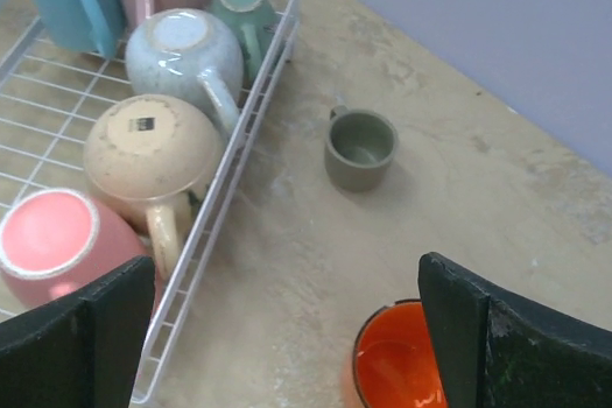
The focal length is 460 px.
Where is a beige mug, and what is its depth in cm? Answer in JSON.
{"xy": [153, 149], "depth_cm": 29.6}
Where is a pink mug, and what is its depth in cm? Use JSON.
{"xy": [60, 239], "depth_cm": 24.9}
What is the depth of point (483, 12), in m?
0.48
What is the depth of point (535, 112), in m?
0.49
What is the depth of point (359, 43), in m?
0.55
